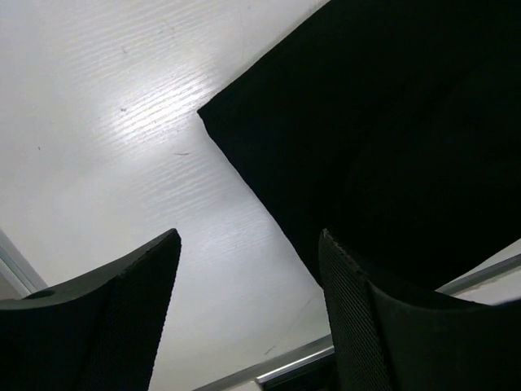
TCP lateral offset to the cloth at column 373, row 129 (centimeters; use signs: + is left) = -10.2
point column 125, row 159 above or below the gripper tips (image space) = above
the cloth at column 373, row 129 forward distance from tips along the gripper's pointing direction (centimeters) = 14.0
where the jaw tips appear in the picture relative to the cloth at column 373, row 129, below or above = below
